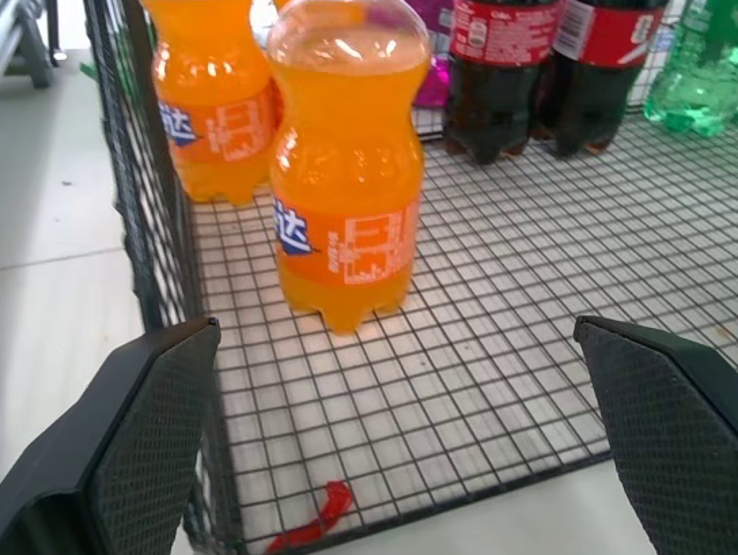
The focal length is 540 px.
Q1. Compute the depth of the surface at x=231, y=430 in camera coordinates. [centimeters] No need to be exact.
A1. 21 cm

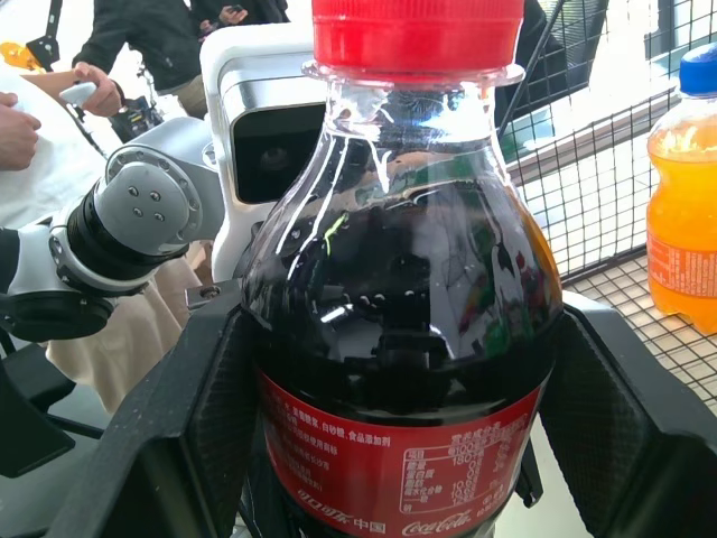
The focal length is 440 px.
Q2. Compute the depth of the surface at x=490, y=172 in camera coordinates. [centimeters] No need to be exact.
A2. 7 cm

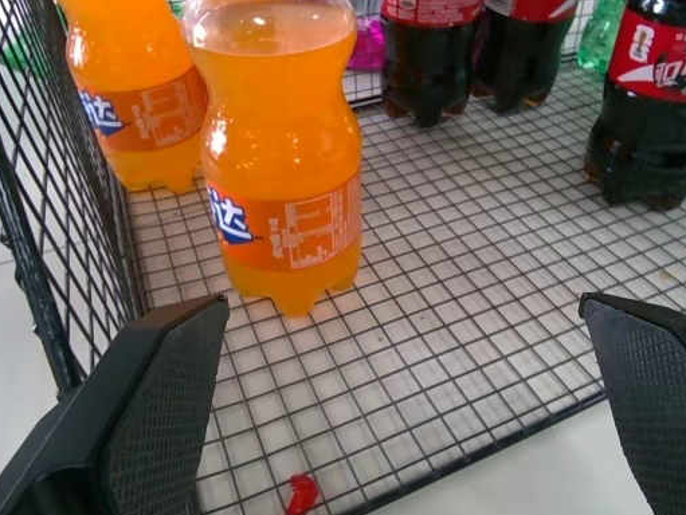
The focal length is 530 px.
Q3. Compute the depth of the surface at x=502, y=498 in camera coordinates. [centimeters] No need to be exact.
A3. 17 cm

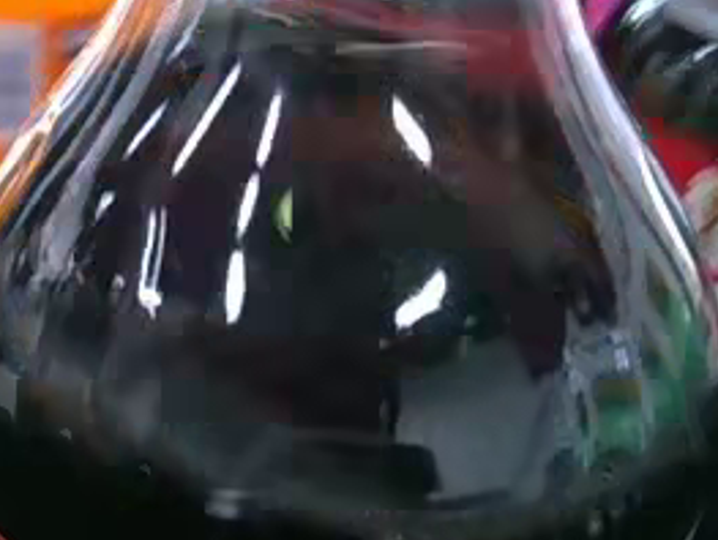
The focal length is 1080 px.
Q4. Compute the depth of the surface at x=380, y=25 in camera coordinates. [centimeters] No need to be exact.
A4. 7 cm

